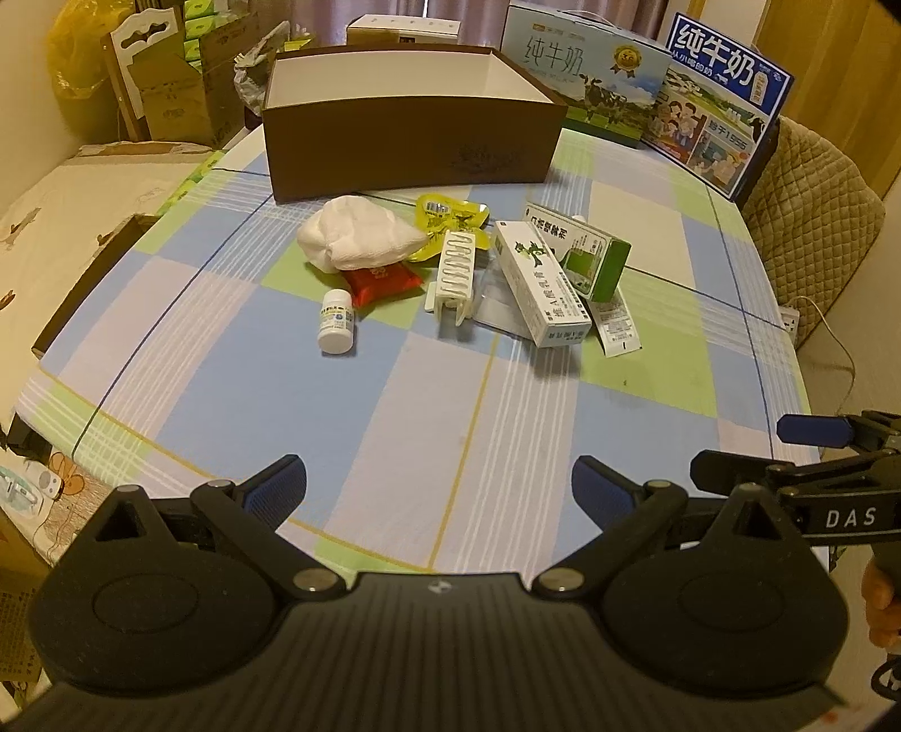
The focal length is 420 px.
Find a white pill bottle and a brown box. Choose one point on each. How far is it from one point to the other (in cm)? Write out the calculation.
White pill bottle: pixel (336, 316), depth ≈ 31.0 cm
Brown box: pixel (398, 115), depth ≈ 38.0 cm
Gap in the image plane ≈ 22.0 cm
Depth gap = 38.0 − 31.0 = 7.0 cm
Total distance = √(gap in the image plane² + depth gap²) = √(22.0² + 7.0²) = 23.1 cm
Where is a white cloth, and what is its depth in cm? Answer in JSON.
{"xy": [352, 232], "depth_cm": 32.0}
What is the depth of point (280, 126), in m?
0.35
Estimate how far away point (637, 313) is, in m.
0.39
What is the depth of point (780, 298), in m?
0.75
